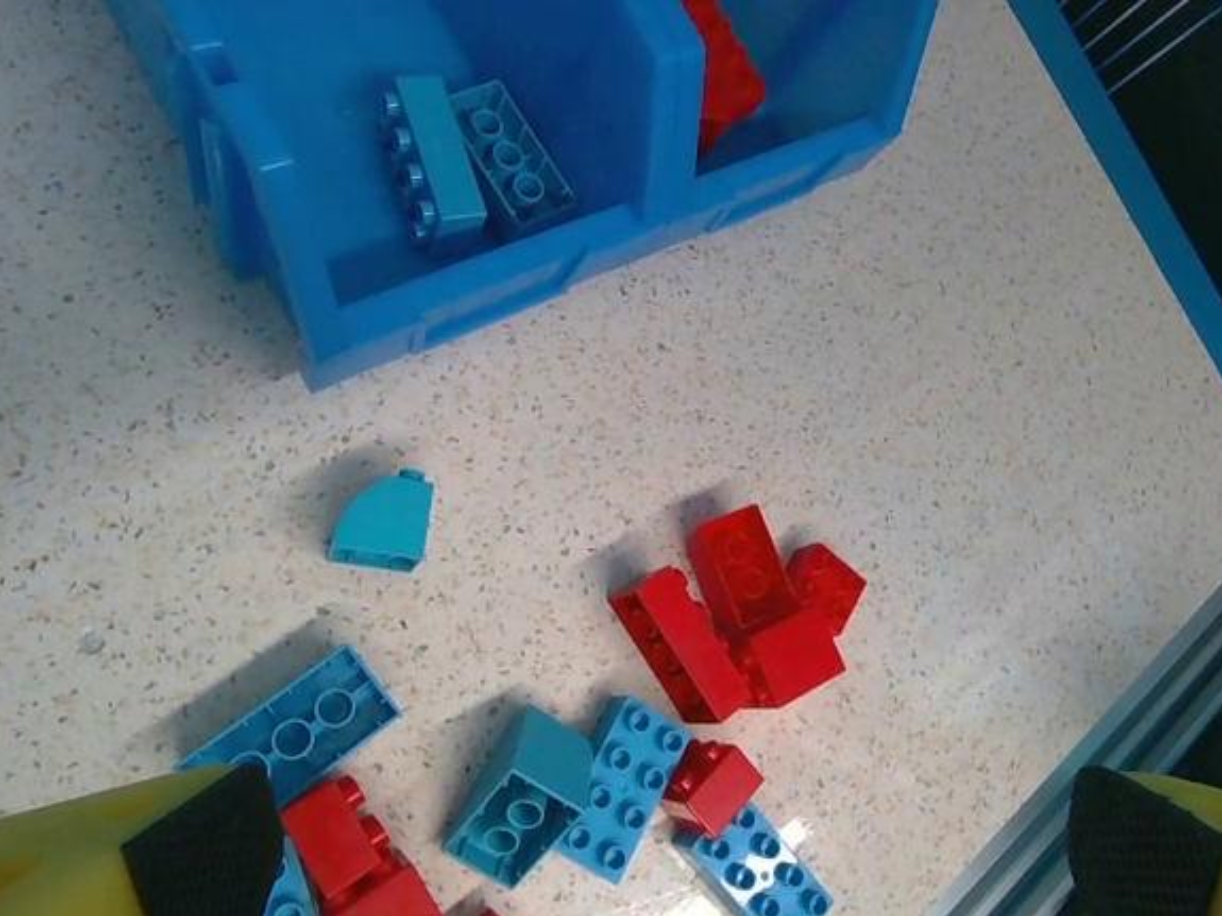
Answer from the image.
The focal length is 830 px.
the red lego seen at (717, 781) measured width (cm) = 2.9
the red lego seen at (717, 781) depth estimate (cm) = 32.1
